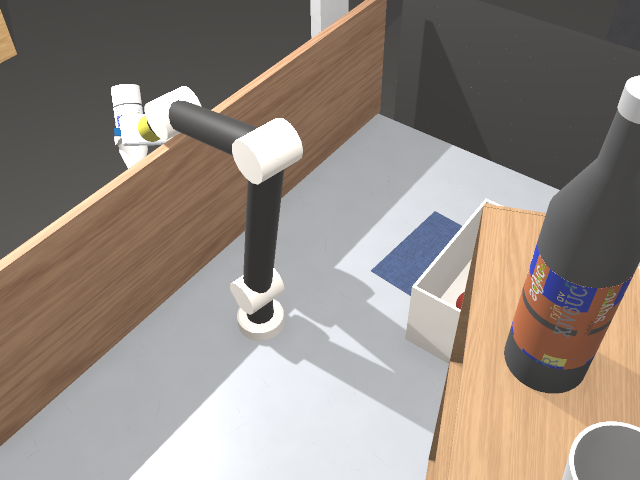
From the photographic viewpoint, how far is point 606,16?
12.727ft

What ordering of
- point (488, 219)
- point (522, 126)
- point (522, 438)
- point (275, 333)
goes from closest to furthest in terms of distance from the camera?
point (522, 438) → point (488, 219) → point (275, 333) → point (522, 126)

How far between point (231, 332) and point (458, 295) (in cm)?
49.5

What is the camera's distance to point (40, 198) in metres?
2.923

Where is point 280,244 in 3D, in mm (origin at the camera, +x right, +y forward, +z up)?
(-92, 1638, -11)

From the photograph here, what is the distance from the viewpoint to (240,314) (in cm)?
145.4

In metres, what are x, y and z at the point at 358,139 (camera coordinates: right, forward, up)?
(0.105, 1.902, 0.273)

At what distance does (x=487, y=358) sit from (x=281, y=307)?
0.843 m

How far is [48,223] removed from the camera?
2.820m

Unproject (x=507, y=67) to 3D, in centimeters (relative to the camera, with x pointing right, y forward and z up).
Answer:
(47.8, 178.3, 44.0)

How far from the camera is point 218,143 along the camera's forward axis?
3.721 feet

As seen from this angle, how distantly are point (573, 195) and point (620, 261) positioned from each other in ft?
0.191

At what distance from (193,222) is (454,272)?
1.876 ft

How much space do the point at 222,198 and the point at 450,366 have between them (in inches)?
27.83

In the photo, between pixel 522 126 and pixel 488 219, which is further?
pixel 522 126

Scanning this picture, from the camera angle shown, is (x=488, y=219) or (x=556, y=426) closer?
(x=556, y=426)

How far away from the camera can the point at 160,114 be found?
125.4 centimetres

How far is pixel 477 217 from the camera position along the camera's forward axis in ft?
4.839

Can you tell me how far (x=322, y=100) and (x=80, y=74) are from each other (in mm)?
2277

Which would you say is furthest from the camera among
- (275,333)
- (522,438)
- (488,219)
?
(275,333)

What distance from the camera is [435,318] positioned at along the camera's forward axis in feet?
4.393

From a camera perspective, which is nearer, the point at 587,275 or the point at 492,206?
the point at 587,275

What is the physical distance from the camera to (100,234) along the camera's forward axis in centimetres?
126.6
